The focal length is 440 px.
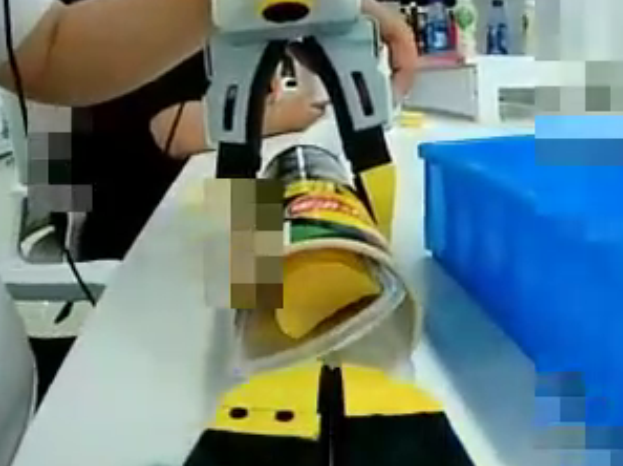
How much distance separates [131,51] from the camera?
32.4 centimetres

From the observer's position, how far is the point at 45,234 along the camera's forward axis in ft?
3.370

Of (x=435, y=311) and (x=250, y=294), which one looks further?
(x=435, y=311)

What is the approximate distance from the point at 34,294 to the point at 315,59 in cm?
41.0

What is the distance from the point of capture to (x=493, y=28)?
1238mm

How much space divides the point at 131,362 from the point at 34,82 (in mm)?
287

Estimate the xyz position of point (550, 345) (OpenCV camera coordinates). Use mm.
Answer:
(91, 47, 152)

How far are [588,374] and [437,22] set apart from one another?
50.24 inches

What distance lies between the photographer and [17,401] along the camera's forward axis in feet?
0.681

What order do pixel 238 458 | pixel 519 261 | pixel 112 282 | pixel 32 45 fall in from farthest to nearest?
pixel 32 45, pixel 112 282, pixel 519 261, pixel 238 458

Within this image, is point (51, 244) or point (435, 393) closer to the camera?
point (435, 393)

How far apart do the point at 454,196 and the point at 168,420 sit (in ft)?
0.578

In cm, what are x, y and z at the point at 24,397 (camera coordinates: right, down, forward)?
(-17.4, 10.9, 21.7)

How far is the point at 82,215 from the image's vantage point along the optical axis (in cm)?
86.2

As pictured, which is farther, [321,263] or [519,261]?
[519,261]

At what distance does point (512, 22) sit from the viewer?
1167 mm

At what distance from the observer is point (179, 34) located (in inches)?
12.53

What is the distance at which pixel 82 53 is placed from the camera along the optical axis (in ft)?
1.054

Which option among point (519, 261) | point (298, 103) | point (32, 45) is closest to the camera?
point (519, 261)

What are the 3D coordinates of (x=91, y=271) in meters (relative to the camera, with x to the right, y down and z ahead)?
(-0.244, 0.051, 0.450)

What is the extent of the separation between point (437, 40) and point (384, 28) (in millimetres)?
1095

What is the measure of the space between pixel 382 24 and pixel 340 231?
0.160 metres

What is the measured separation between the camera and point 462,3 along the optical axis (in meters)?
1.006
